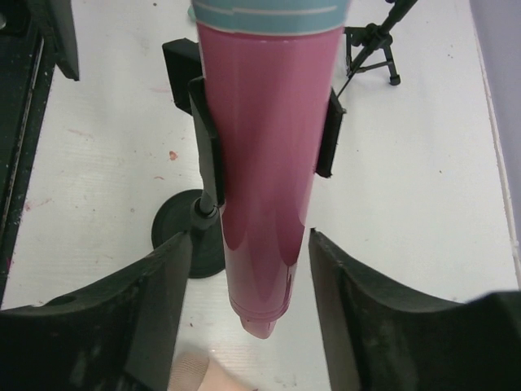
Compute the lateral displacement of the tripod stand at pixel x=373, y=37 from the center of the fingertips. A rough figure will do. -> 16 cm right, approximately.
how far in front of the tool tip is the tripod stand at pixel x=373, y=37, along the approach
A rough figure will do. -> 36 cm forward.
